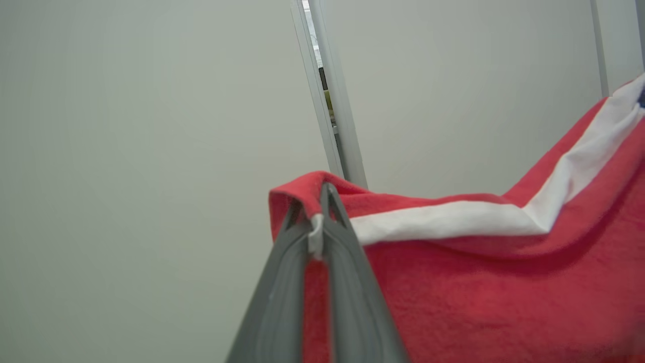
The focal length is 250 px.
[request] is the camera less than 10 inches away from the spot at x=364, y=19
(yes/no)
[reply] No
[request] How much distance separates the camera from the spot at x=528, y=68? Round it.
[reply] Around 26 inches
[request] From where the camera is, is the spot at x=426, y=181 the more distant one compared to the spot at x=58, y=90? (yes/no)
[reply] Yes
